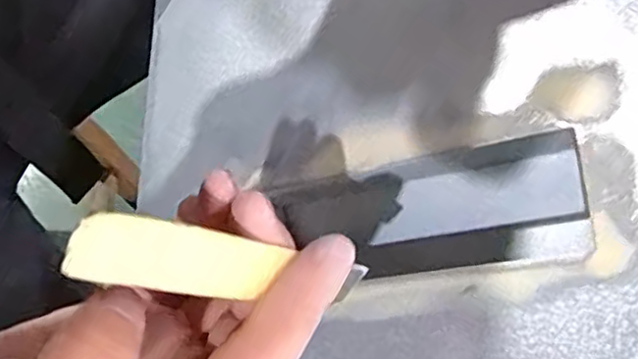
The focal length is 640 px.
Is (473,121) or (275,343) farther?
(473,121)

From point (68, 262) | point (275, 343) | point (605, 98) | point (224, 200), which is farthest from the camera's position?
point (605, 98)

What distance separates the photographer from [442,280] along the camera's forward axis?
0.860ft

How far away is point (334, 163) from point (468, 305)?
0.304 feet

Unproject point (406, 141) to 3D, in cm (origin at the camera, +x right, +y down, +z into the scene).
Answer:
(3.9, -1.7, 28.8)

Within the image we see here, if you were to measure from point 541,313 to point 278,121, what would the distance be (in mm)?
160

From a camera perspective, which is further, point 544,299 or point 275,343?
point 544,299

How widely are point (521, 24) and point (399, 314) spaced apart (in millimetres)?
135

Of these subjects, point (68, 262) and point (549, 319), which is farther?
point (549, 319)

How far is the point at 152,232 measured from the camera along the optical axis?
189 millimetres

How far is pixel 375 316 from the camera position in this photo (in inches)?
10.69

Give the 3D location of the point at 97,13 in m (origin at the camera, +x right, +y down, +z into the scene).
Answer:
(-0.135, -0.102, 0.393)

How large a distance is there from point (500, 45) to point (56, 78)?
263 mm

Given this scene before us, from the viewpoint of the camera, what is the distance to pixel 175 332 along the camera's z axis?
22.8 cm

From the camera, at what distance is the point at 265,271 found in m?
0.213

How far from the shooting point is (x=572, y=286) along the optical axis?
23.5 centimetres

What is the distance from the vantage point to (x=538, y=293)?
0.241 meters

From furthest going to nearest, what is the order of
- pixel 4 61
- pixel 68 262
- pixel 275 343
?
pixel 4 61, pixel 275 343, pixel 68 262

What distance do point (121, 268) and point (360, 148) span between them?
14.2 centimetres

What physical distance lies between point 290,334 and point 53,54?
0.270 m

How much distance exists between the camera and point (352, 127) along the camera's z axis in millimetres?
306

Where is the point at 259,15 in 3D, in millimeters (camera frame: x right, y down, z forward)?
(-33, -91, 357)

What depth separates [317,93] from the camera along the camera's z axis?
12.78 inches
